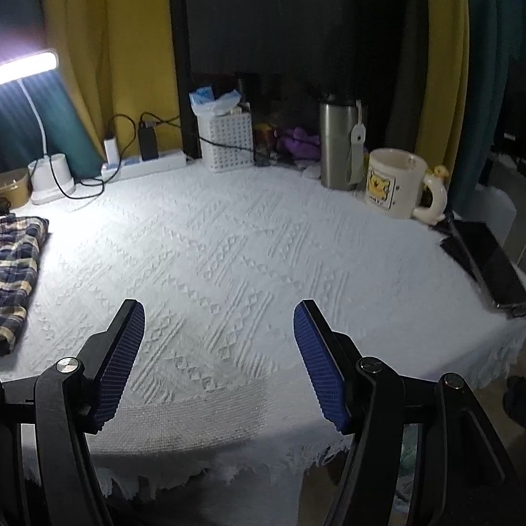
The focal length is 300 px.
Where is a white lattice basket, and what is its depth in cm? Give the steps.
Location: (231, 128)
Opposite edges: (200, 145), (252, 139)
Apparent size = √((252 - 200)² + (145 - 139)²) = 52 px
Physical size ≈ 10.5 cm
Depth = focal length · physical size / apparent size = 300 · 10.5 / 52 = 60.6 cm
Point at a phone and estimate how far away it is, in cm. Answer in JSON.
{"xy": [471, 233], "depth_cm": 31.0}
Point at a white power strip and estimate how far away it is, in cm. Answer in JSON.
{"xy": [174, 159], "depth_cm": 63.6}
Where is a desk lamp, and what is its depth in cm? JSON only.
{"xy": [50, 175], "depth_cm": 57.1}
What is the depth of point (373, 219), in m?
0.406
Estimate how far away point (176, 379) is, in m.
0.232
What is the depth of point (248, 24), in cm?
56.5
